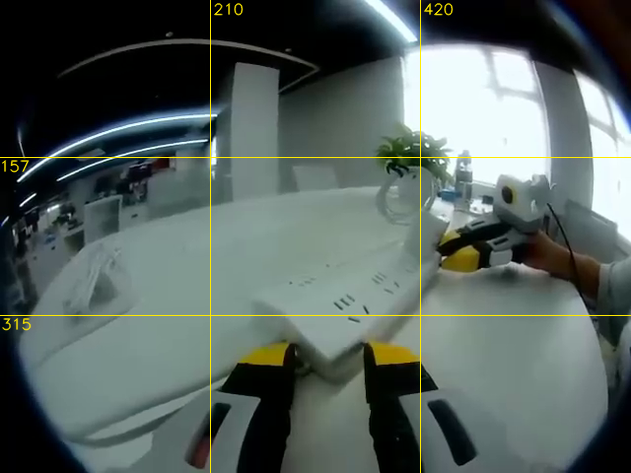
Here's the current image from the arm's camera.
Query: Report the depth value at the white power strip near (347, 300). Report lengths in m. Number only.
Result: 0.140
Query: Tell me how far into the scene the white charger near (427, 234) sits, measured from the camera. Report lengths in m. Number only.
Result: 0.207
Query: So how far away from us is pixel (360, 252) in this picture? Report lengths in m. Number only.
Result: 0.293
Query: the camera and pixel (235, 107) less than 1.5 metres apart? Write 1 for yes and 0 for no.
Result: 0
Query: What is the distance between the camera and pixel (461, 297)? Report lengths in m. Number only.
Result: 0.186
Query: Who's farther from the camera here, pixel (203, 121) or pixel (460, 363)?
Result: pixel (203, 121)
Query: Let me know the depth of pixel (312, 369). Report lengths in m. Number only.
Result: 0.112
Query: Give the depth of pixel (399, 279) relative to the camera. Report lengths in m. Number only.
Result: 0.173
